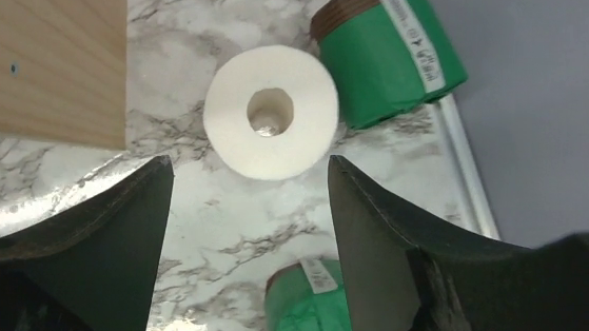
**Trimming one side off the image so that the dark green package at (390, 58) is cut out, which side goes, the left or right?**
right

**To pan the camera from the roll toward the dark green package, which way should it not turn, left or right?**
left

